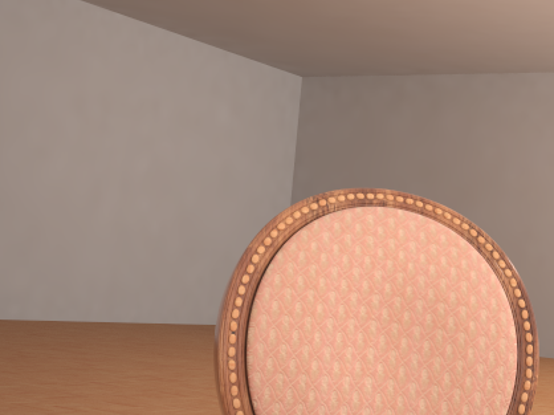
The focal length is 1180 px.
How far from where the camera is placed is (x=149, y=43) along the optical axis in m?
16.0

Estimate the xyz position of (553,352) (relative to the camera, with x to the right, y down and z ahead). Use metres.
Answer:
(3.83, 2.00, 15.99)

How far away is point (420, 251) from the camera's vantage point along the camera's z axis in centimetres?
138

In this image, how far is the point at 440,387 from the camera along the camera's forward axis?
4.40 feet

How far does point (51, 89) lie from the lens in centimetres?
1464

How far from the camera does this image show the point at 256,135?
59.1ft

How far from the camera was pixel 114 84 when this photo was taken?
50.9 feet

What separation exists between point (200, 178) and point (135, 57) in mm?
2098

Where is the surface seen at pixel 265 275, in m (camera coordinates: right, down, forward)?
(-0.01, 0.08, 1.33)

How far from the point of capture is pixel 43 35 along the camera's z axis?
14.5 metres

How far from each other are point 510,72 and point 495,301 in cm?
1580

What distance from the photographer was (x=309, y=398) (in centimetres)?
131

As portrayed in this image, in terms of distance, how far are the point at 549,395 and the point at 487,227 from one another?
7.19 meters

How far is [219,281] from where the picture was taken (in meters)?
17.4

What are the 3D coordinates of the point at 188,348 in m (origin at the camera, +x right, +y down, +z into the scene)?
(-0.88, 1.42, 11.92)
